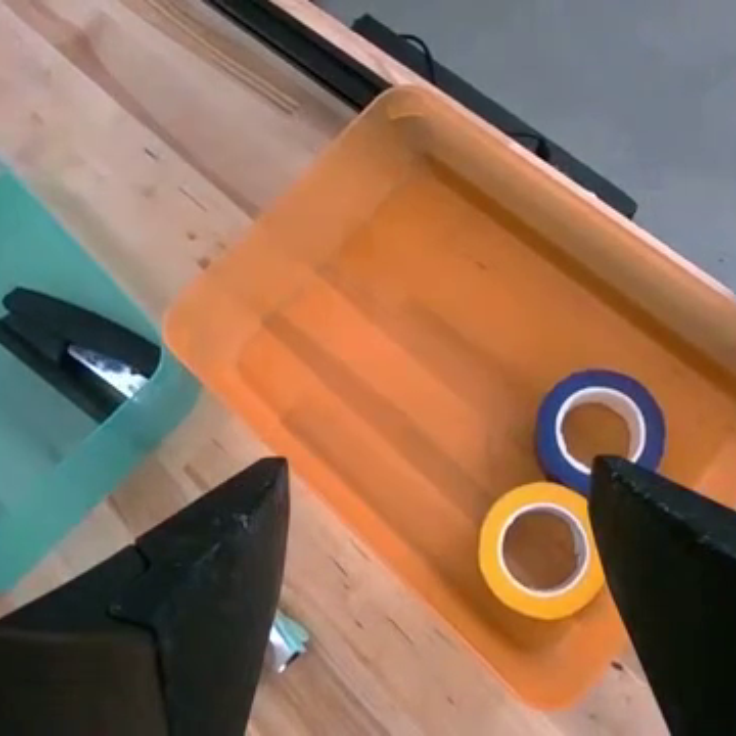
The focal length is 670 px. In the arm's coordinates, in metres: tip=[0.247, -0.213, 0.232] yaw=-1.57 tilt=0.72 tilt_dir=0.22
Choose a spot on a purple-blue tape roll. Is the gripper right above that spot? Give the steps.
Purple-blue tape roll: pixel (600, 426)
Where the gripper would land: (494, 560)
Gap right in the picture ≈ 0.057 m
Gap up in the picture ≈ 0.068 m
Picture right, in the arm's axes = (cos(yaw), sin(yaw)) = (cos(-1.57), sin(-1.57)) = (0.001, -1.000)
Picture up, in the arm's axes = (-sin(yaw), cos(yaw)) = (1.000, 0.001)
Move = gap right × picture right + gap up × picture up = 0.057 × (0.001, -1.000) + 0.068 × (1.000, 0.001) = (0.068, -0.057) m
New position = tip + move = (0.247, -0.213) + (0.068, -0.057) = (0.315, -0.270) m
Distance to move = √(0.068² + (-0.057)²) = 0.089 m
Lined up (within 0.02 m)? 0.089 ≥ 0.02, so no
